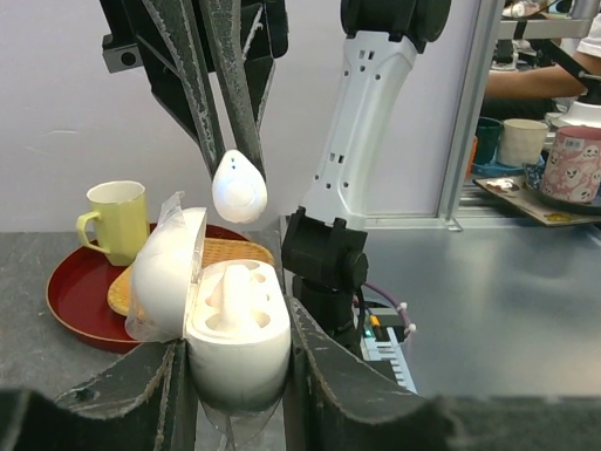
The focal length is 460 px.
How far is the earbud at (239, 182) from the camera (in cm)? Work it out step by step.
Physical size ≈ 2.1 cm
Endpoints: (239, 152), (239, 221)
Size in pixels = 221 − 152 = 69 px
Distance from the camera = focal length × physical size ÷ size in pixels = 460 × 2.1 ÷ 69 = 14.0 cm
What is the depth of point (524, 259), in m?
0.697
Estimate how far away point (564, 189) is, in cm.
78.7
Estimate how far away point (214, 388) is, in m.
0.100
